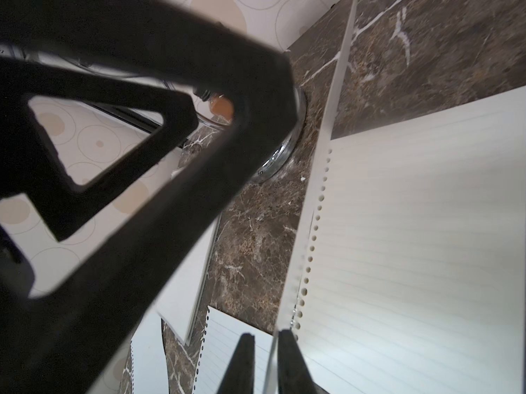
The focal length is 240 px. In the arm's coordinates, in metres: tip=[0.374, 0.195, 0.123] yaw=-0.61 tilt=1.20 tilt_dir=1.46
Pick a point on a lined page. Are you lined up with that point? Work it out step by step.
Lined page: at (415, 225)
Going straight down, the gripper lands at: (395, 344)
Gap right in the picture ≈ 0.032 m
Gap up in the picture ≈ 0.071 m
Picture right, in the arm's axes = (cos(yaw), sin(yaw)) = (cos(-0.61), sin(-0.61)) = (0.820, -0.573)
Picture up, in the arm's axes = (-sin(yaw), cos(yaw)) = (0.573, 0.820)
Move = gap right × picture right + gap up × picture up = 0.032 × (0.820, -0.573) + 0.071 × (0.573, 0.820) = (0.067, 0.040) m
Target = tip + move = (0.374, 0.195) + (0.067, 0.040) = (0.441, 0.235) m
Distance to move = √(0.067² + 0.040²) = 0.078 m
Lined up (within 0.02 m)? 0.078 ≥ 0.02, so no
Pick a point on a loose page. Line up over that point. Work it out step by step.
Loose page: at (222, 356)
Going straight down, the gripper lands at: (395, 344)
Gap right in the picture ≈ -0.221 m
Gap up in the picture ≈ -0.013 m
Picture right, in the arm's axes = (cos(yaw), sin(yaw)) = (cos(-0.61), sin(-0.61)) = (0.820, -0.573)
Picture up, in the arm's axes = (-sin(yaw), cos(yaw)) = (0.573, 0.820)
Move = gap right × picture right + gap up × picture up = -0.221 × (0.820, -0.573) + (-0.013) × (0.573, 0.820) = (-0.189, 0.116) m
Target = tip + move = (0.374, 0.195) + (-0.189, 0.116) = (0.185, 0.311) m
Distance to move = √((-0.189)² + 0.116²) = 0.222 m
Lined up before moving (within 0.02 m)? 0.222 ≥ 0.02, so no
